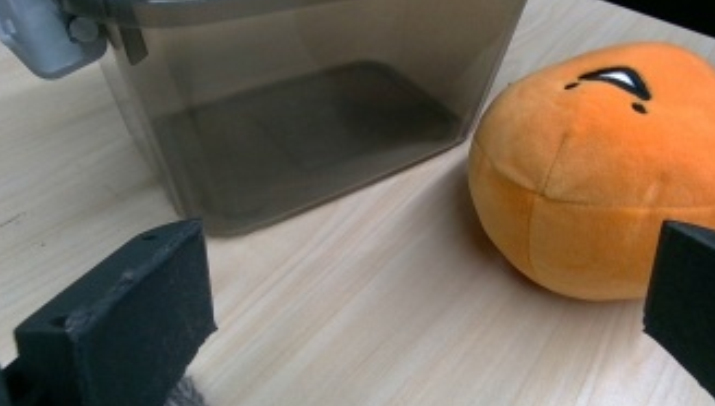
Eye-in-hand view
Operator: Find which of the box at (306, 108) and the surface at (687, 166) lies farther from the camera.
Robot: the box at (306, 108)
Operator: What's the straight distance from the box at (306, 108) over to the surface at (617, 121)?
Robot: 125 millimetres
Operator: Taking depth into account, what's the distance between the surface at (628, 68) and the surface at (687, 166)?
Robot: 45 millimetres
Operator: What is the distance between the camera and the surface at (293, 265)?
Robot: 235 millimetres
